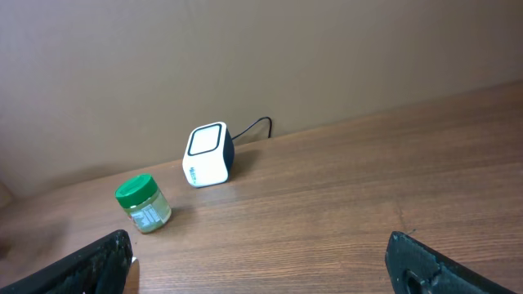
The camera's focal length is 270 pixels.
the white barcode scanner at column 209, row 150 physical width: 11 cm
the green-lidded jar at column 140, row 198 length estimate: 10 cm
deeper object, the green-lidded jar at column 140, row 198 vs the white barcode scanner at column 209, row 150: The white barcode scanner
